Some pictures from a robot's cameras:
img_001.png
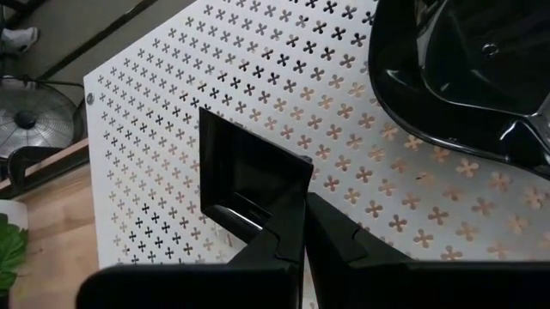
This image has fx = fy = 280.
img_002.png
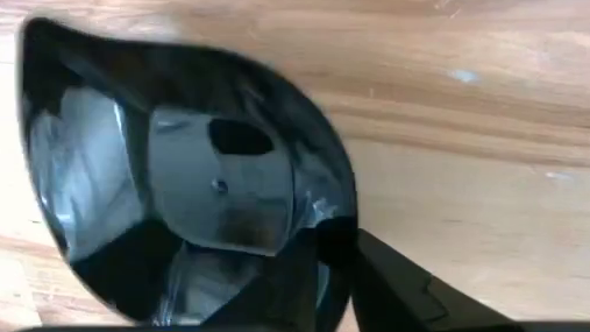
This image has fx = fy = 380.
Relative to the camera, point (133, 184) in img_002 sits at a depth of 12.4 centimeters.
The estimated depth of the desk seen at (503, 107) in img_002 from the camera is 9.5 centimeters.
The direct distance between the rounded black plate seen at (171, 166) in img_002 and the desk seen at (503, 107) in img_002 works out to 9.5 centimeters.
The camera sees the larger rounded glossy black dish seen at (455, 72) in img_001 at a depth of 10.6 centimeters.
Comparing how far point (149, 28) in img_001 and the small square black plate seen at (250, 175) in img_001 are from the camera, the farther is point (149, 28) in img_001.
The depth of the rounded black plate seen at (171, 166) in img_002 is 11.8 centimeters.
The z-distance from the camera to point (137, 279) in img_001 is 3.5 centimeters.
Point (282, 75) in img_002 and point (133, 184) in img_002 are 6.1 centimeters apart.
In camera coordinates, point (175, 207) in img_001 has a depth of 17.7 centimeters.
